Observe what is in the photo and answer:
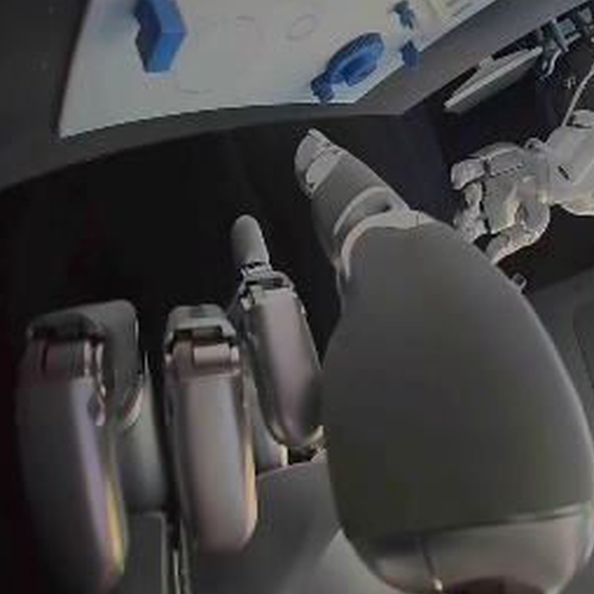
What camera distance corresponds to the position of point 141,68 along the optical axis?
145 mm

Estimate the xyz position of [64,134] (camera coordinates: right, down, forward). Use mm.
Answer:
(-139, -73, 150)

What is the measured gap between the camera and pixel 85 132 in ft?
0.53

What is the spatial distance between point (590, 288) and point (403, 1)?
298.5cm

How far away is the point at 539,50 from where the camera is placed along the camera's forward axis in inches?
40.64

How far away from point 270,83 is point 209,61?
0.08 m

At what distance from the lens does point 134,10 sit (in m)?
0.11

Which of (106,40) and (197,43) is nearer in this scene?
(106,40)

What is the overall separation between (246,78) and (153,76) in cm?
8.1

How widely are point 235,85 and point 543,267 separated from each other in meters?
3.21

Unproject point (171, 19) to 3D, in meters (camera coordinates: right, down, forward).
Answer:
(-0.052, -0.086, 0.102)

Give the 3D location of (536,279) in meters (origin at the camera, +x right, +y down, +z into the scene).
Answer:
(2.266, -0.110, 2.438)

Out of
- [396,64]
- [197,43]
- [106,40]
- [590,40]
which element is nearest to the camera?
[106,40]

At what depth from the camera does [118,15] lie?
10.4cm

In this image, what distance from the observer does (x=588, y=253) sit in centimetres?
212.6

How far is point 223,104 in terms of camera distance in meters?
0.23

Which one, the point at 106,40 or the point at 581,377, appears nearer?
the point at 106,40

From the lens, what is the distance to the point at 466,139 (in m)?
2.27

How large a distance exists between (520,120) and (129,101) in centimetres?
276.9

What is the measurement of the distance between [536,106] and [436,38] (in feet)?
7.96

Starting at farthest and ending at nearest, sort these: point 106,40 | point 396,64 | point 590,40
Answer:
point 590,40
point 396,64
point 106,40

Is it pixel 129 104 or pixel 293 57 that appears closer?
pixel 129 104

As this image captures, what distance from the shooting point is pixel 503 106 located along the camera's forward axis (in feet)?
6.54
